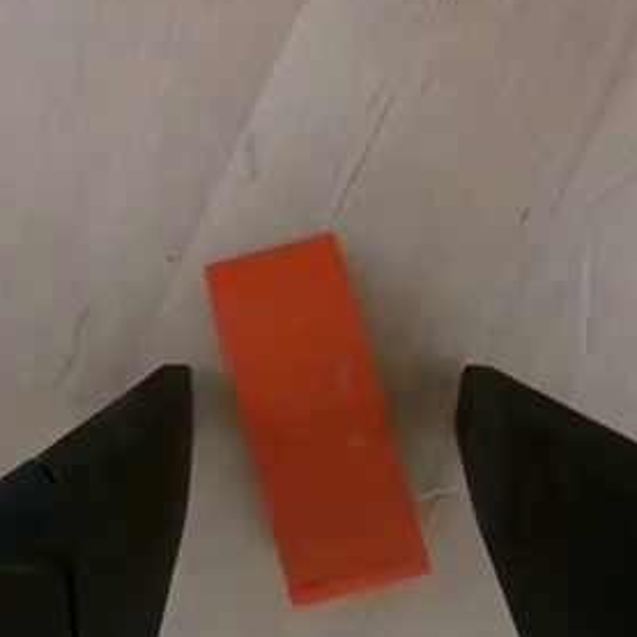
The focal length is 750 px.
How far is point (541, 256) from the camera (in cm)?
10.5
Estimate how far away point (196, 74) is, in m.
0.107
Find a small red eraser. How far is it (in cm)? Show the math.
Pixel: (311, 412)
Opposite edges: (269, 249), (363, 591)
Span in pixels = √((363 − 269)² + (591 − 249)²) = 355 px
Real span ≈ 4.6 cm
Distance from the camera = focal length × real span ÷ span in pixels = 750 × 4.6 ÷ 355 = 9.7 cm
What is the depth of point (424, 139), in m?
0.106
